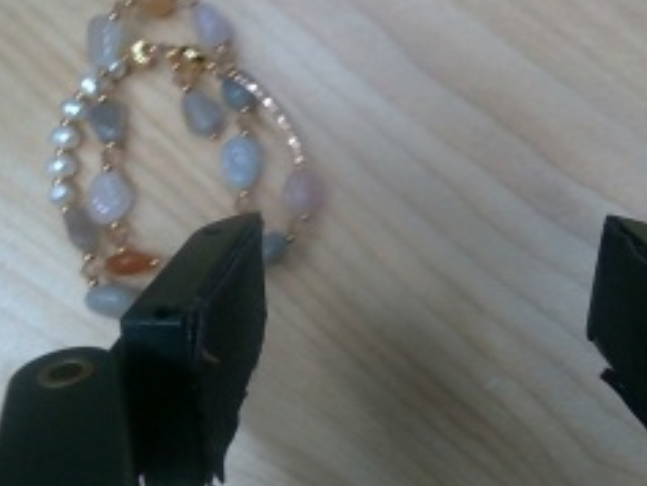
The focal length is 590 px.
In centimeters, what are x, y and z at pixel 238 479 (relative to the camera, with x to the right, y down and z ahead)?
(-1.7, 4.9, 12.6)

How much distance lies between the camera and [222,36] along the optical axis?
0.469ft

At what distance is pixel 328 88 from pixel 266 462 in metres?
0.086

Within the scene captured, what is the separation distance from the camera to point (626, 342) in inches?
3.41

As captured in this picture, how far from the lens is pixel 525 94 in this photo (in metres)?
0.142

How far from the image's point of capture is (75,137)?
0.139 meters

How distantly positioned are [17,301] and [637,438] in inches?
5.50

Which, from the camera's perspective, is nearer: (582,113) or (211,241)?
(211,241)

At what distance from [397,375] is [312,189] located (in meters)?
0.046

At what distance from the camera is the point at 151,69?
143mm

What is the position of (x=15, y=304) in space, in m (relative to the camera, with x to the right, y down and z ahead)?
(-0.066, 0.013, 0.134)

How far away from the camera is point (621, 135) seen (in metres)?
0.139

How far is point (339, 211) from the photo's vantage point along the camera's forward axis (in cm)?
13.7

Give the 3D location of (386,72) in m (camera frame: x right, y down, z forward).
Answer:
(0.016, -0.042, 0.143)

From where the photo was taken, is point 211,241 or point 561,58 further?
point 561,58

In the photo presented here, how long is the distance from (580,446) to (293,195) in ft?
0.279

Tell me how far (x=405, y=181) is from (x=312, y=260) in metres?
0.029

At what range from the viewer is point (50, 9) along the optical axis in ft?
0.482

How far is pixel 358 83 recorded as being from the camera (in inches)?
5.61

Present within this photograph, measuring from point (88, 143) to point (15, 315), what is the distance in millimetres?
41

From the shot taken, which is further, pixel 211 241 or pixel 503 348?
pixel 503 348
